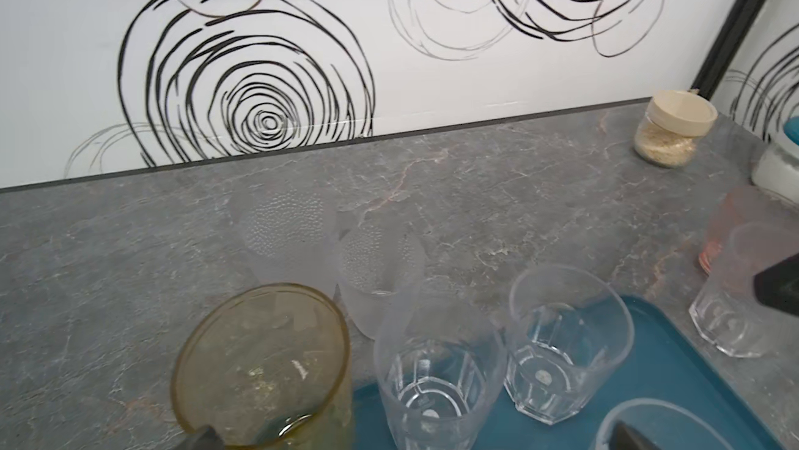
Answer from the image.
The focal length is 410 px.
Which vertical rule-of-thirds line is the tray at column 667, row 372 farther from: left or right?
Left.
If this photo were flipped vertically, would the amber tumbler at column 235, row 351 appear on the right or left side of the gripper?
Left.
